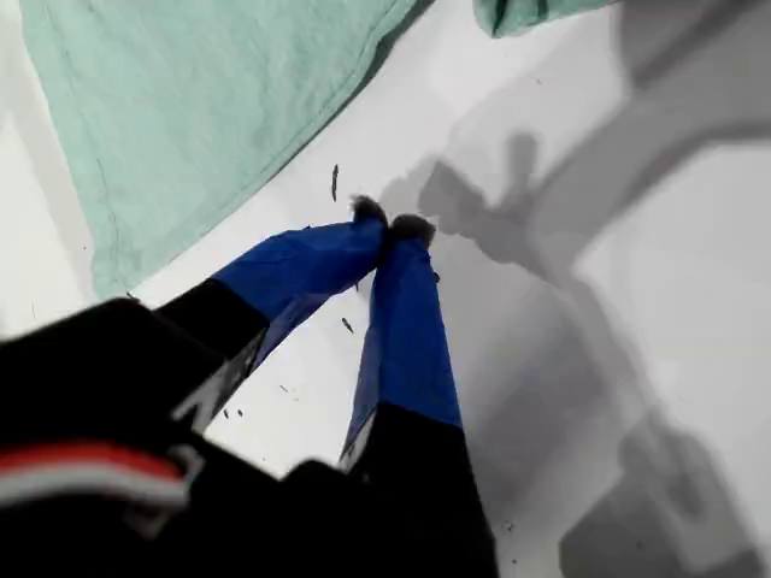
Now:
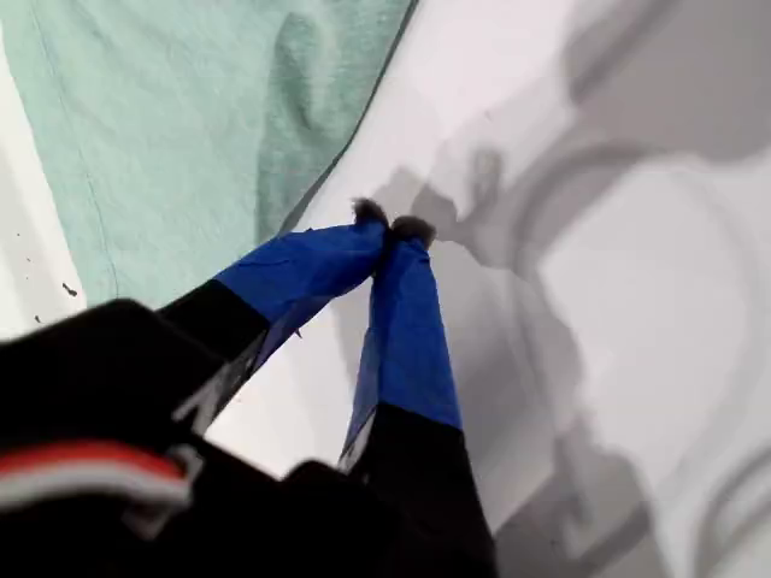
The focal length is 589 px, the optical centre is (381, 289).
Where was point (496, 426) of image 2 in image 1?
[557, 430]
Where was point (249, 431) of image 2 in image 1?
[300, 443]
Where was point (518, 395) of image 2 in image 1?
[579, 395]
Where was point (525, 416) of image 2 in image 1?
[589, 417]
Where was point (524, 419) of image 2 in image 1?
[588, 421]
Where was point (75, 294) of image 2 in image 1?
hidden
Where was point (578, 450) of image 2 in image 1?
[652, 455]
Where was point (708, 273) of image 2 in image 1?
out of view
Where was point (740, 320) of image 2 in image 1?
out of view
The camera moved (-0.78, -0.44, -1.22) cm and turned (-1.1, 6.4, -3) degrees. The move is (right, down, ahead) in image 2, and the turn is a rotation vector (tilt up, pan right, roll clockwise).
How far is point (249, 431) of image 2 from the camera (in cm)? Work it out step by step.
Same point in image 1: (300, 443)
Lens distortion: small
Corrected for the turn = (300, 443) rotated by (1.1, -6.4, 3) degrees = (224, 428)
Shift in x = 224 - 249 = -25 px
Pixels from centre = 224 - 381 = -157 px
Depth = (focal length * move right - pixels from centre * move ahead) / shift = (589 * (-0.78) - (-157) * (-1.22)) / (-25) = (-459.42 - 191.54) / (-25) = -650.96 / (-25) = 26.0 cm
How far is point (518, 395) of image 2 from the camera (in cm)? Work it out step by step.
Same point in image 1: (579, 395)
Lens distortion: small
Corrected for the turn = (579, 395) rotated by (1.1, -6.4, 3) degrees = (502, 389)
Shift in x = 502 - 518 = -16 px
Pixels from centre = 502 - 381 = 121 px
Depth = (focal length * move right - pixels from centre * move ahead) / shift = (589 * (-0.78) - 121 * (-1.22)) / (-16) = (-459.42 - (-147.62)) / (-16) = -311.8 / (-16) = 19.5 cm
